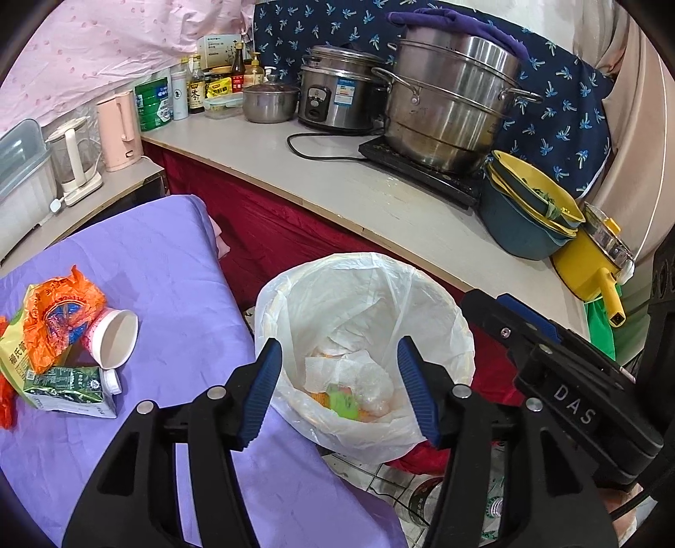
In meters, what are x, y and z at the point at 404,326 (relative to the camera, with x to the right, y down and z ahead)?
(0.105, 0.085, 0.397)

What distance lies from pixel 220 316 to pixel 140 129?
0.848m

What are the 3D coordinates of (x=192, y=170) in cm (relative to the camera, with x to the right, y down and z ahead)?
(-44.6, -31.6, 65.7)

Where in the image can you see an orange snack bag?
(55, 320)

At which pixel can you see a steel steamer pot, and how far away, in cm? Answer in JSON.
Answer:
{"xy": [451, 100], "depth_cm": 36.9}

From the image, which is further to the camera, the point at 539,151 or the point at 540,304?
the point at 539,151

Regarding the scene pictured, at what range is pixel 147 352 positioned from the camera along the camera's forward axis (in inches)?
9.21

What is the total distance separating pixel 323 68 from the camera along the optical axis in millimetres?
535

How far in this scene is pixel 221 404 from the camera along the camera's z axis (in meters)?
0.067

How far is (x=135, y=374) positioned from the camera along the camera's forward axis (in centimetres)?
21.1

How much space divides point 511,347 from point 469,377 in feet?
0.598

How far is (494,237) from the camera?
0.440 metres

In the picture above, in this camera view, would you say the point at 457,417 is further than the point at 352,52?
No

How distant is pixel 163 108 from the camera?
61.2cm

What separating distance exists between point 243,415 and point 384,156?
1.772 feet

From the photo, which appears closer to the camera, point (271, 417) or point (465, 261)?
point (271, 417)

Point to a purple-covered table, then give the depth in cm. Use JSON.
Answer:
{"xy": [168, 261], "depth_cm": 32.8}

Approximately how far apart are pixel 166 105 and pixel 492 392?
1339 millimetres

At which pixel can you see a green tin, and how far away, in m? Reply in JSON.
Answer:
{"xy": [154, 103], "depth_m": 0.568}

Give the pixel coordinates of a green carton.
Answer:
(70, 389)

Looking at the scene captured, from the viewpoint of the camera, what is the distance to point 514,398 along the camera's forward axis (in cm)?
47.1

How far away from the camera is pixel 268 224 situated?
63.5 centimetres

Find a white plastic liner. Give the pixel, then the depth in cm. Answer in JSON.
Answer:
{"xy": [438, 295], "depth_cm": 34.2}
